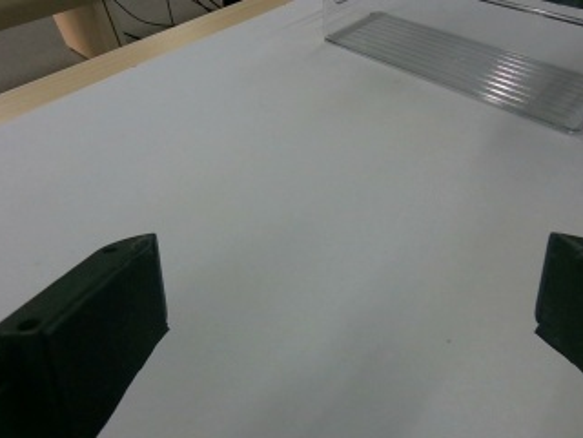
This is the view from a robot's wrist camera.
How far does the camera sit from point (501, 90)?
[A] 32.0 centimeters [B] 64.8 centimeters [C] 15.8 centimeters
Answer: [A]
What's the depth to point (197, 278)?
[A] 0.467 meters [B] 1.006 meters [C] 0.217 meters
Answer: [C]
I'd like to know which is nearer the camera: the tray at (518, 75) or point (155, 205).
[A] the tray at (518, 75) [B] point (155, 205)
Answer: [B]
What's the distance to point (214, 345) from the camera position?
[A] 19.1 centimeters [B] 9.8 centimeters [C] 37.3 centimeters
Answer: [A]
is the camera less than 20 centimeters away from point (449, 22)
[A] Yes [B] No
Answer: [B]
